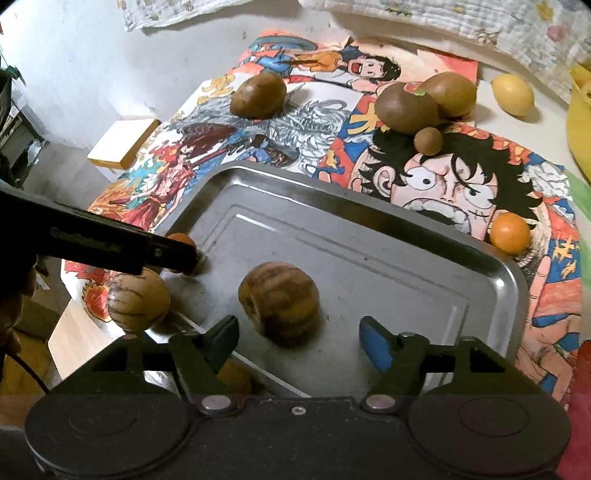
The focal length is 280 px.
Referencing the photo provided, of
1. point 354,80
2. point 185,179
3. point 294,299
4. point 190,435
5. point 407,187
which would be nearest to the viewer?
point 190,435

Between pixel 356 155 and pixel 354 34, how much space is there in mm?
271

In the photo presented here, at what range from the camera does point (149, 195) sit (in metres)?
0.296

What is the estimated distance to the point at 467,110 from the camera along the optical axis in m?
0.243

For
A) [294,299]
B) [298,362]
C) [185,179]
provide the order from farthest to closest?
1. [185,179]
2. [298,362]
3. [294,299]

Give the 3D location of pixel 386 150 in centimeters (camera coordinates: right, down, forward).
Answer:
(8.9, -8.9, 25.8)

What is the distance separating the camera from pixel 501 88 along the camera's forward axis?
0.242 metres

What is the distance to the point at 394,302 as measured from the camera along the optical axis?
0.608 feet

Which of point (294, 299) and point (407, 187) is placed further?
point (407, 187)

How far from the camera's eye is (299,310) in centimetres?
15.4

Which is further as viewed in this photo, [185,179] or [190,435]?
[185,179]

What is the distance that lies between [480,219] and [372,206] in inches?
3.87

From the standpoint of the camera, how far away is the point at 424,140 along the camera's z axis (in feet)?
0.757

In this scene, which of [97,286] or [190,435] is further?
[97,286]

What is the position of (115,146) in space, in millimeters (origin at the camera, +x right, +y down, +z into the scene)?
(-698, -373, 878)

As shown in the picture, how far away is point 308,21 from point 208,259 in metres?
0.426

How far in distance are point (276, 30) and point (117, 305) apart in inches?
19.93

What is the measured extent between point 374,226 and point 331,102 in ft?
0.562

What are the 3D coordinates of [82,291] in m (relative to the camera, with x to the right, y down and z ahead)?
(-0.227, 0.052, 0.230)

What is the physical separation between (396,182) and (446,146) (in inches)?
2.99

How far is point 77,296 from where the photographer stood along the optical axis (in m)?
0.226

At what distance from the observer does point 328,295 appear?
0.198 m

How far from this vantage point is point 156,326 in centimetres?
21.0
